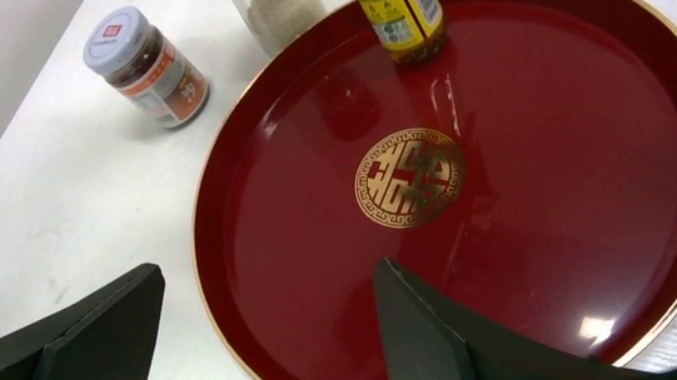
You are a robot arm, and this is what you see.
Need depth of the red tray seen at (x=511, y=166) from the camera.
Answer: approx. 10.9 inches
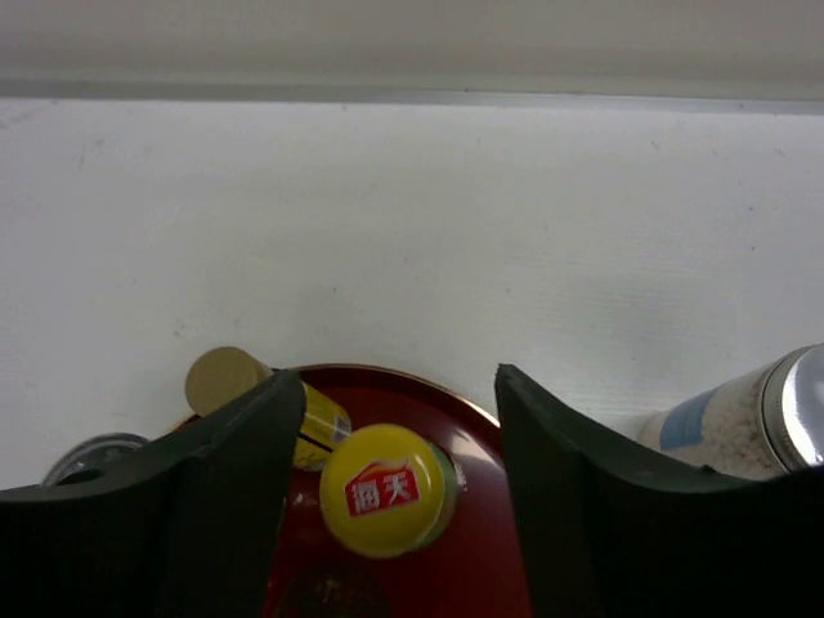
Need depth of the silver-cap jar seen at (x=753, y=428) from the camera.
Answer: approx. 7.5 inches
